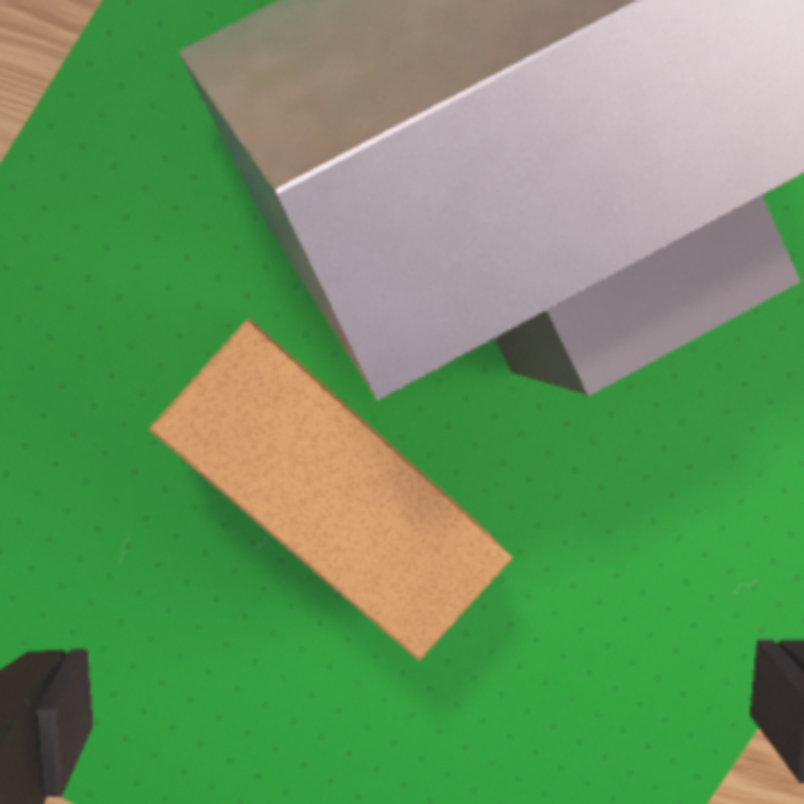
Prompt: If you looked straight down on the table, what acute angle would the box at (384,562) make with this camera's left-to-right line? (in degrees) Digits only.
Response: 42

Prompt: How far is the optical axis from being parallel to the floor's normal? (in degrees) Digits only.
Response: 9

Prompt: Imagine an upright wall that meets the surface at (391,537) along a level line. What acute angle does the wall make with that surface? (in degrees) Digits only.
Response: 90

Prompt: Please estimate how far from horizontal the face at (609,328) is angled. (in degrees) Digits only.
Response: 0

